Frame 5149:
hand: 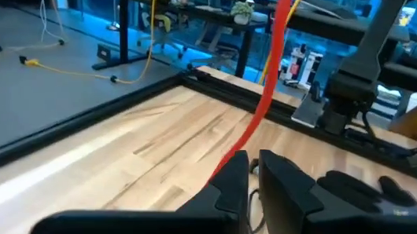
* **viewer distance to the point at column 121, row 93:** 2.3 m
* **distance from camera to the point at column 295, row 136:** 0.5 m
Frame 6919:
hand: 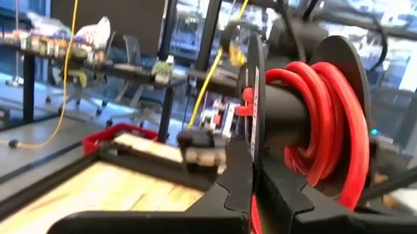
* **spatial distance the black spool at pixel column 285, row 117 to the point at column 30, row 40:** 2.4 m
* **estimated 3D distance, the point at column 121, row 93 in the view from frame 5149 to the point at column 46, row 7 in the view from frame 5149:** 2.9 m
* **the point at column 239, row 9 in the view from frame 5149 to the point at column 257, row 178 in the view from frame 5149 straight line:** 1.6 m
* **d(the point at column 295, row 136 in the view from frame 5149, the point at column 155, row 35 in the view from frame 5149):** 3.2 m
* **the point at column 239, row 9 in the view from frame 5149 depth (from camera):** 1.7 m
